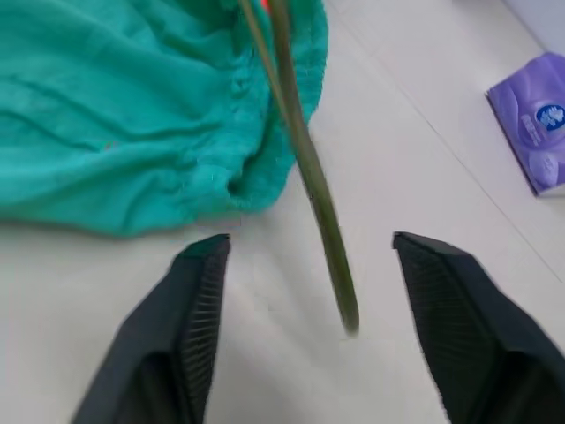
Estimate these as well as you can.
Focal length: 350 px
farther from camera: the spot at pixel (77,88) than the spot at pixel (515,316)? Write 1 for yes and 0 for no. 1
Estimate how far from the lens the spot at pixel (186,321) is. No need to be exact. 6 cm.
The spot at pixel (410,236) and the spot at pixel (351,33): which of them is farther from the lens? The spot at pixel (351,33).
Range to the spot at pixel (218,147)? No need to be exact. 14 cm.
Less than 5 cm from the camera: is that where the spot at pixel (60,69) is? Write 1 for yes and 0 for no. 0
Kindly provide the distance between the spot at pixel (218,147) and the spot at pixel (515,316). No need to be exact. 11 cm.
